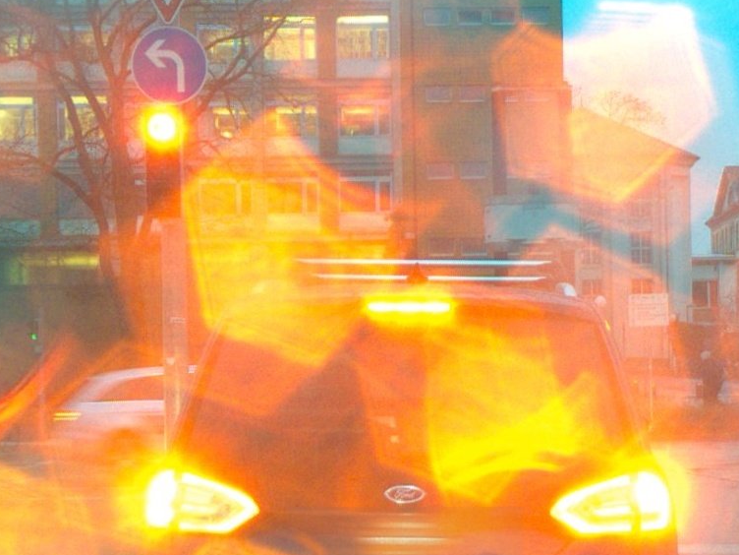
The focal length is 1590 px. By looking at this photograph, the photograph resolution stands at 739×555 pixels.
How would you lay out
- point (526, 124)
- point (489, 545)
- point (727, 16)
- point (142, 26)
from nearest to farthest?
point (489, 545), point (142, 26), point (727, 16), point (526, 124)

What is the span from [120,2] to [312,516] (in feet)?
28.6

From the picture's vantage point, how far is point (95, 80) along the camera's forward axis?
12.8 m

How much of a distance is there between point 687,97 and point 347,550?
11.7 m

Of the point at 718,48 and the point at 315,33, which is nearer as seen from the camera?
the point at 315,33

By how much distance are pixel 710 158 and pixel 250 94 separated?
514 centimetres

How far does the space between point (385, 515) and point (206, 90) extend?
8.51 meters

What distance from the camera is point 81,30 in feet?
41.8

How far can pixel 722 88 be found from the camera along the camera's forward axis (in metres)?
15.5

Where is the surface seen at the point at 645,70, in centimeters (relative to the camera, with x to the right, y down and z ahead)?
(275, -197, 1573)

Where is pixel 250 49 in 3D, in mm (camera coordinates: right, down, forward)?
(-942, -1727, 12916)

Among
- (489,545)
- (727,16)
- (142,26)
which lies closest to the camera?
(489,545)

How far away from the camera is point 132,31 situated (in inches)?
503

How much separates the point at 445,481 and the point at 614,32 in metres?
11.5

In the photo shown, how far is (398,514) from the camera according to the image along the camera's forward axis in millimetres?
4677

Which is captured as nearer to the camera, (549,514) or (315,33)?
(549,514)

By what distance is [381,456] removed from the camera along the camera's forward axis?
4.71m

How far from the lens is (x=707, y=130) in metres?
15.7

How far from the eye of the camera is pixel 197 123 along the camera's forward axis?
12.8 meters

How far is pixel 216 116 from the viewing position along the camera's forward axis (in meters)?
12.9

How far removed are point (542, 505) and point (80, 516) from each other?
28.3ft

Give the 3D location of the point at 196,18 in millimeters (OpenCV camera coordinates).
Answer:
(-1358, -1950, 12849)

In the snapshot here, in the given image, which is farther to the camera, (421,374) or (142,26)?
(142,26)
